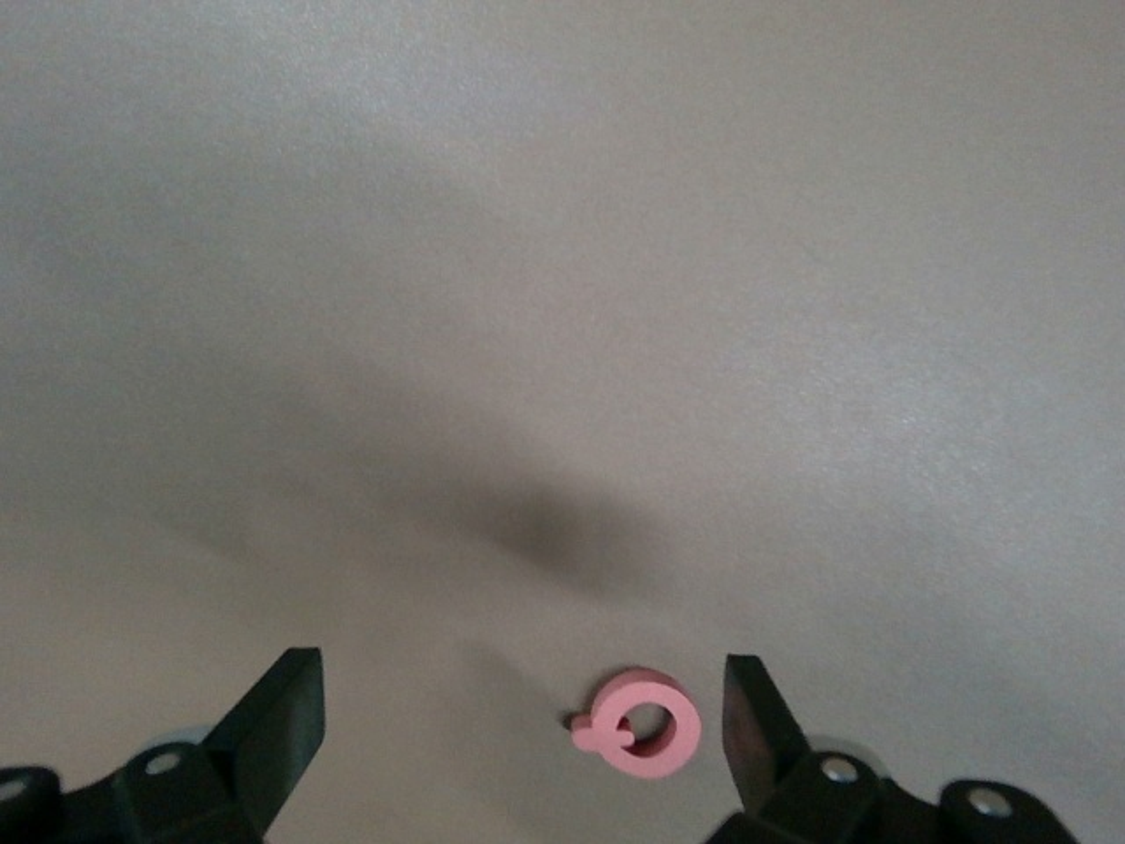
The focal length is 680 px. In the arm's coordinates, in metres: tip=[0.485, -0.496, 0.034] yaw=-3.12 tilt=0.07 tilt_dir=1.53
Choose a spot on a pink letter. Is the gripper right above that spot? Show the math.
Pink letter: pixel (645, 723)
Where the gripper would land: (535, 609)
Error right in the picture: about 0.034 m
Error up in the picture: about -0.039 m
Picture right, in the arm's axes = (cos(yaw), sin(yaw)) = (cos(-3.12), sin(-3.12)) = (-1.000, -0.022)
Picture up, in the arm's axes = (-sin(yaw), cos(yaw)) = (0.022, -1.000)
Move = error right * picture right + error up * picture up = 0.034 * (-1.000, -0.022) + (-0.039) * (0.022, -1.000) = (-0.035, 0.038) m
Target = tip + move = (0.485, -0.496) + (-0.035, 0.038) = (0.450, -0.458) m
Length of the move = sqrt((-0.035)^2 + 0.038^2) = 0.052 m
Lined up (within 0.02 m)? 0.052 >= 0.02, so no
